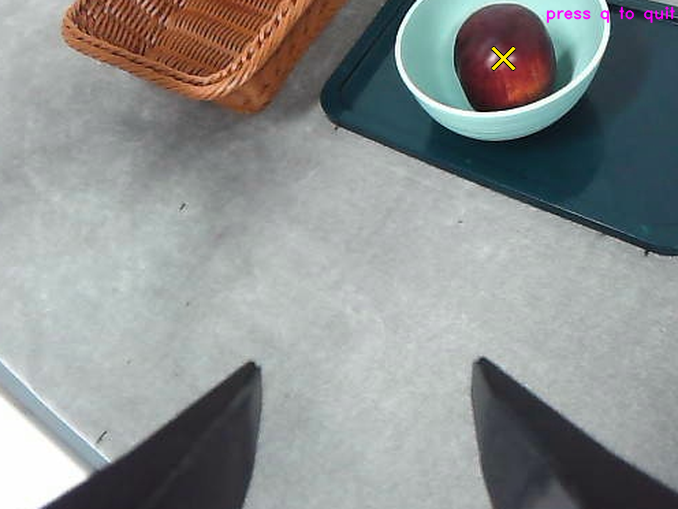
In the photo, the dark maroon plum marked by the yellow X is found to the right of the gripper.
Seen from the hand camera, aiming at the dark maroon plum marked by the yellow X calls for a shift up.
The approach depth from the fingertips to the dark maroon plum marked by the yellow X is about 25.5 cm.
